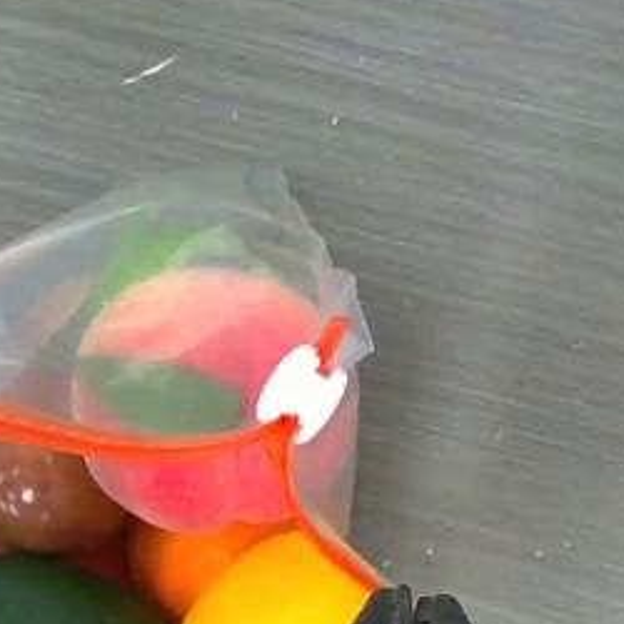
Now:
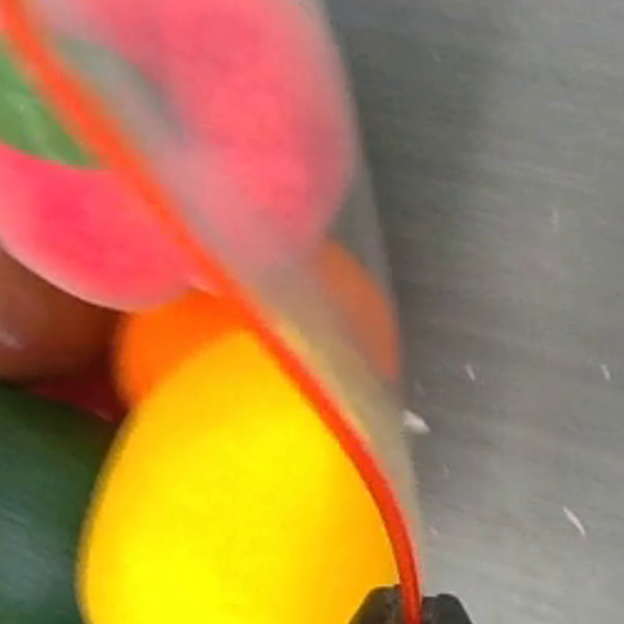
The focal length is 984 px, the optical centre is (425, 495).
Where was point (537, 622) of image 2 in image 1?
out of view
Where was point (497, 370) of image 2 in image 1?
[452, 550]
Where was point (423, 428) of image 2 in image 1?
hidden
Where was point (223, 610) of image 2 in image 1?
out of view
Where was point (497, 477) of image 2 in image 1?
out of view
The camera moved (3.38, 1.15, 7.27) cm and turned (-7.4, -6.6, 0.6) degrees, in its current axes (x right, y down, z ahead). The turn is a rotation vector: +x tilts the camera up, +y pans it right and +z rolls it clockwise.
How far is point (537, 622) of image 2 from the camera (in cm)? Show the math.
Same point in image 1: out of view, so can't triangulate
Depth ≈ 33.6 cm
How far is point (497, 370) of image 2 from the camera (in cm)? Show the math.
Same point in image 1: (452, 550)
Lens distortion: small
Corrected for the turn = (452, 550) rotated by (7.4, 6.6, -0.6) degrees = (566, 422)
Parallax in x = 566 - 497 = 69 px
Pixels from centre = 566 - 425 = 141 px
Depth = (focal length · move right - pixels from centre · move ahead) / parallax = (984 · 3.38 - 141 · 7.27) / 69 = (3325.92 - 1025.07) / 69 = 2300.85 / 69 = 33.3 cm
